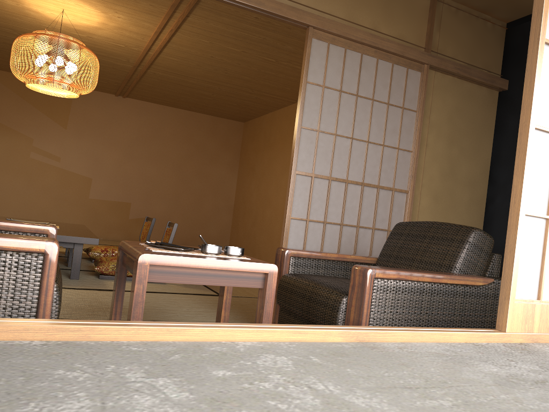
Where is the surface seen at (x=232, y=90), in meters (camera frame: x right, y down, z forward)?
(-0.62, -1.83, 6.98)

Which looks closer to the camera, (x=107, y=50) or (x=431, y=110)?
(x=431, y=110)

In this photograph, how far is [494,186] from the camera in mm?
4164

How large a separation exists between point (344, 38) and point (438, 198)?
139cm

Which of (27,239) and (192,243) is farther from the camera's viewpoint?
(192,243)

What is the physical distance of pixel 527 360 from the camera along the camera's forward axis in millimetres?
1297

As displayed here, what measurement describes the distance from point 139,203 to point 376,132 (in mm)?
5269

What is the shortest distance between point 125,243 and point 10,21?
4527mm

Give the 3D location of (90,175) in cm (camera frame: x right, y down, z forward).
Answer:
(-312, -68, 807)

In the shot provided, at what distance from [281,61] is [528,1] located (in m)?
2.67

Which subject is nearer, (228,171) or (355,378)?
(355,378)

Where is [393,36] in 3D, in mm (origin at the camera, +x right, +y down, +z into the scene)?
(853, -1282, 3400)

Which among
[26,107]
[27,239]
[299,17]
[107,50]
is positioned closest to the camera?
[27,239]

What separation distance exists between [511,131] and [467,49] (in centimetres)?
86

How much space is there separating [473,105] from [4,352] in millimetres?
3727

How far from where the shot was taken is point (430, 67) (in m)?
3.52

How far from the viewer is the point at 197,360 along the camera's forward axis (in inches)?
37.0

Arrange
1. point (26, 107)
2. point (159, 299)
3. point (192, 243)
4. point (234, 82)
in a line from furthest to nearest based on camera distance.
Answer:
point (192, 243) → point (26, 107) → point (234, 82) → point (159, 299)

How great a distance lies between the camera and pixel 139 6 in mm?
4418

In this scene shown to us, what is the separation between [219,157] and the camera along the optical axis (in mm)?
9021

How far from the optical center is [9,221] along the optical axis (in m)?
2.02

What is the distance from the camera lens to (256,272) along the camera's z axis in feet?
6.09

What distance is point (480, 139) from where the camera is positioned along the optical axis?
3.80 metres
